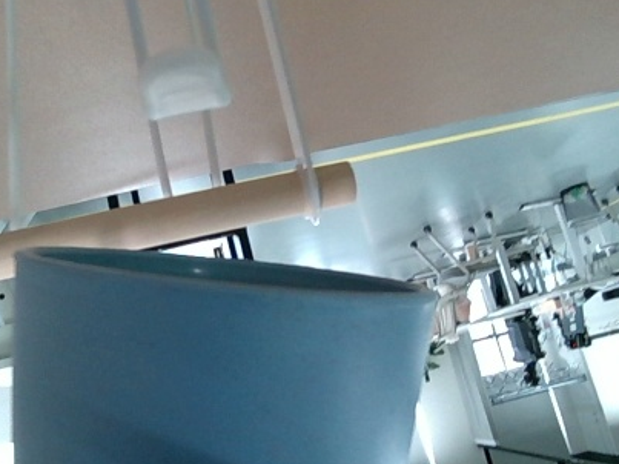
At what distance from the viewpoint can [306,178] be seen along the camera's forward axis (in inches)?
7.10

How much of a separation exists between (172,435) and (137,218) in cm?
11.3

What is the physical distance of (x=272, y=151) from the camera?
57.3cm

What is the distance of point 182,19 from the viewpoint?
35.0cm

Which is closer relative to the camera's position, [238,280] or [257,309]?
[257,309]

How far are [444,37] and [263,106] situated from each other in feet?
0.472

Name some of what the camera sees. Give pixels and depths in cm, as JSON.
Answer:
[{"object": "cup", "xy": [218, 434], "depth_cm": 7.1}]

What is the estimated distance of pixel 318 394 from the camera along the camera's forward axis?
74 millimetres

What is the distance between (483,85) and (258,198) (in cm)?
43.5

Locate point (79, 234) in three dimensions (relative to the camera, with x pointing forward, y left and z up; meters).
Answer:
(0.172, 0.069, -0.001)

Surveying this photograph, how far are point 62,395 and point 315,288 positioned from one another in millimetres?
66

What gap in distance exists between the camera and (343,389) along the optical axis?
0.250ft

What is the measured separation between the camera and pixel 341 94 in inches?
19.85

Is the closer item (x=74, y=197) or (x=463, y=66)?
(x=463, y=66)

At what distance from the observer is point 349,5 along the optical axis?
15.33 inches

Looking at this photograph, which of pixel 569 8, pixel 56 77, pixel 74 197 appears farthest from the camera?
pixel 74 197

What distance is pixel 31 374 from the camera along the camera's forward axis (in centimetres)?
7.9

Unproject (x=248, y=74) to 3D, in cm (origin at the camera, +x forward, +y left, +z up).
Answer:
(43.2, 4.5, 11.1)
